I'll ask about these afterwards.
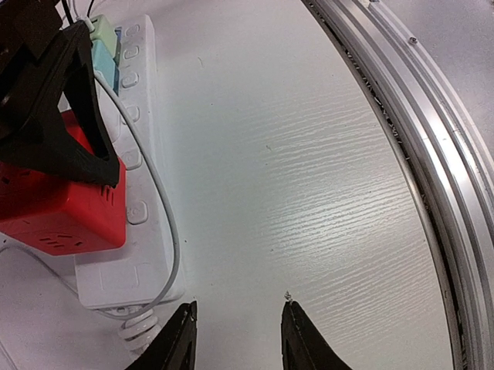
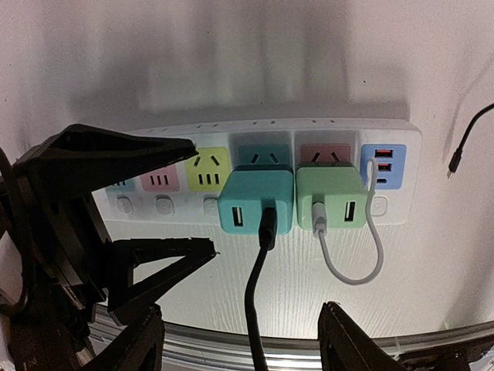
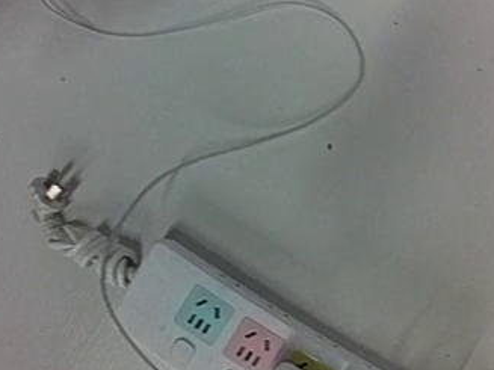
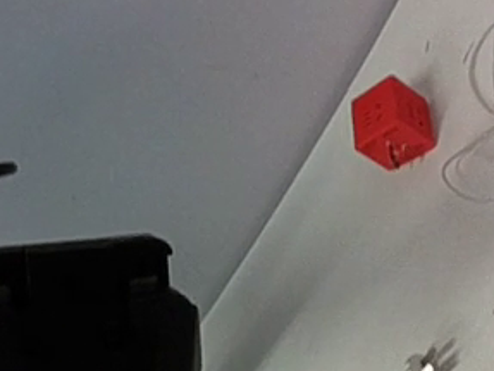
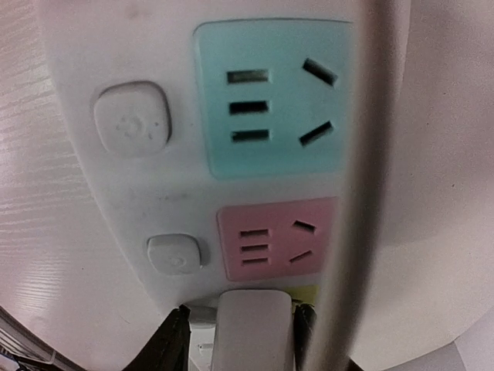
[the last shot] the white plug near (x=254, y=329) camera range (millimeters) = 79
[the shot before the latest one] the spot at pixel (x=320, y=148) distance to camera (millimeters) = 716
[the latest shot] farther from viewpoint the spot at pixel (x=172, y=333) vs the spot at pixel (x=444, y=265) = spot at pixel (x=444, y=265)
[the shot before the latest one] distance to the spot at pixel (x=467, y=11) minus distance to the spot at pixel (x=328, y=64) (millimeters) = -118
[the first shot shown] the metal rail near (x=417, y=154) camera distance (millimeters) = 202
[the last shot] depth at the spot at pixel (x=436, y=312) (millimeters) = 227
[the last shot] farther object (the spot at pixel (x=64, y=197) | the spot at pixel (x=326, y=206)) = spot at pixel (x=64, y=197)
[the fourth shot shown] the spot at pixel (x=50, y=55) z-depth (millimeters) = 582
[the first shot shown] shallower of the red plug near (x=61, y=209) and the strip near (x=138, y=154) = red plug
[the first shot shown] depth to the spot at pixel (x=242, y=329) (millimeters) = 169
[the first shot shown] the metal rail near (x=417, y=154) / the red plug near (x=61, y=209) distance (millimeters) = 263
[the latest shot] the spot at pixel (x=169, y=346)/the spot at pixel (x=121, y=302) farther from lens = spot at pixel (x=121, y=302)
